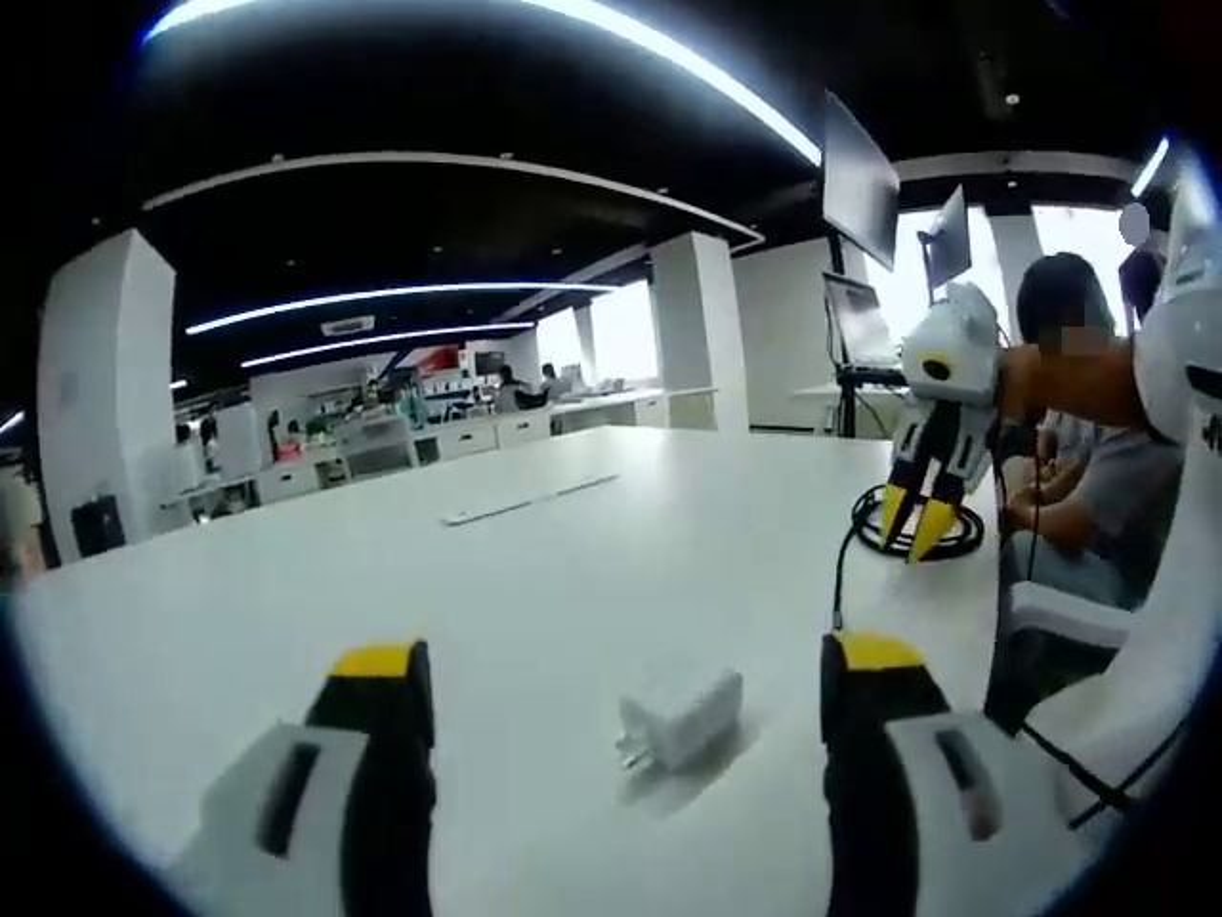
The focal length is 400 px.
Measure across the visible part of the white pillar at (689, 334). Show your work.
True size ≈ 105.7 cm
Edge pixels: (656, 339), (740, 329)
Apparent size = √((740 - 656)² + (339 - 329)²) = 85 px
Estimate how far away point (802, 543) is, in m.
0.346
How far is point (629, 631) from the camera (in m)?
0.255
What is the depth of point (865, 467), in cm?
54.9
